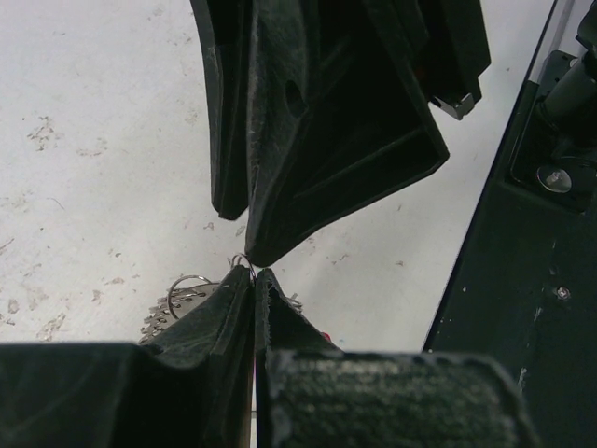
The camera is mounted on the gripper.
- Give the 3D distance separating the spot at pixel (545, 112) and the black base plate near (547, 280).
A: 0.8 in B: 1.6 in C: 3.2 in D: 6.6 in
- D
- Under 17 in from the camera, the black base plate near (547, 280)?
A: Yes B: No
- A
- Is the spot at pixel (61, 324) set back farther from the camera than the spot at pixel (554, 79)?
A: Yes B: No
- B
- What distance is there between the spot at pixel (383, 329) and the spot at pixel (457, 310)?
A: 2.3 in B: 3.6 in
- A
- Need to know the nearer one: the spot at pixel (37, 322) or the spot at pixel (457, 310).
A: the spot at pixel (37, 322) B: the spot at pixel (457, 310)
- A
- How far from the camera would you say the spot at pixel (545, 112) is?
A: 30.0 in B: 15.5 in
- B
- how far is the spot at pixel (61, 324) from the spot at pixel (451, 267) in real life
A: 70.6 in B: 20.8 in C: 38.4 in D: 11.3 in
- D
- How far into the scene is the spot at pixel (451, 267), counting from the camera?
A: 19.4 in B: 12.7 in C: 8.2 in D: 29.8 in
- B
